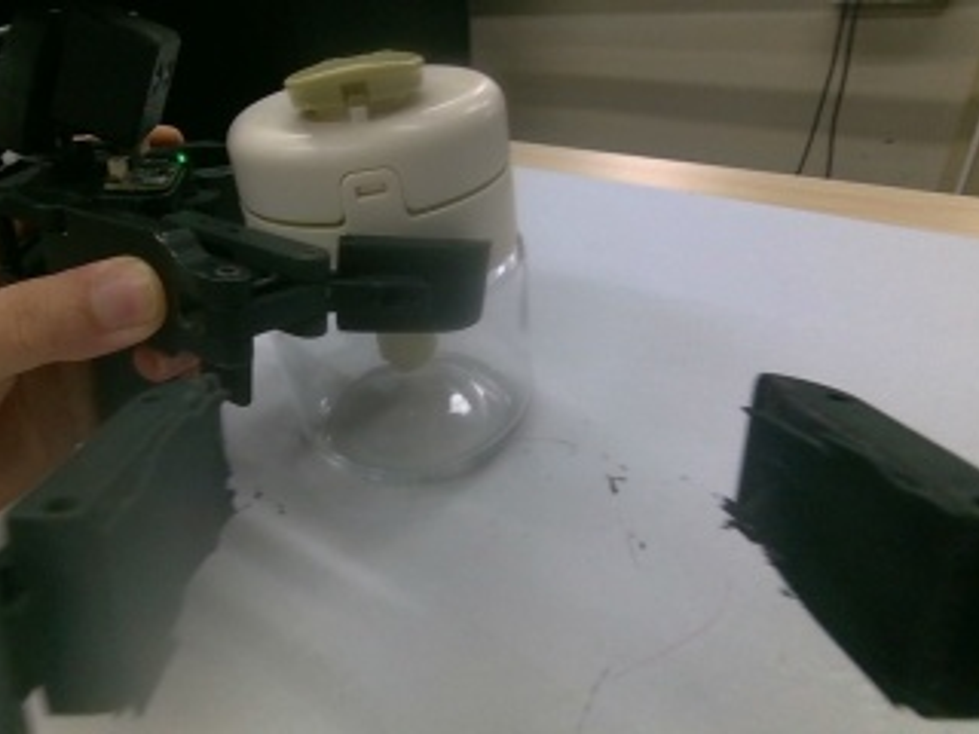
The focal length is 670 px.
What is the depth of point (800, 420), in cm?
8.5
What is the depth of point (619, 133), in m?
1.516
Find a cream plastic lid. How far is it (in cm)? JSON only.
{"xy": [362, 154], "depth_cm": 15.6}
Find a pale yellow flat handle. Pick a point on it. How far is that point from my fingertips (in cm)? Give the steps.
Where the fingertips would meet: at (473, 405), depth ≈ 11.2 cm
Pale yellow flat handle: at (356, 77), depth ≈ 15.4 cm
Ahead = object depth − fingertip depth = 15.4 − 11.2 = 4.2 cm
Right of the fingertips ≈ -2.4 cm
Down from the fingertips ≈ -7.4 cm
Straight-line distance = √(ahead² + right² + down²) = √(4.2² + (-2.4)² + (-7.4)²) = 8.8 cm
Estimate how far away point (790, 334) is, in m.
0.257
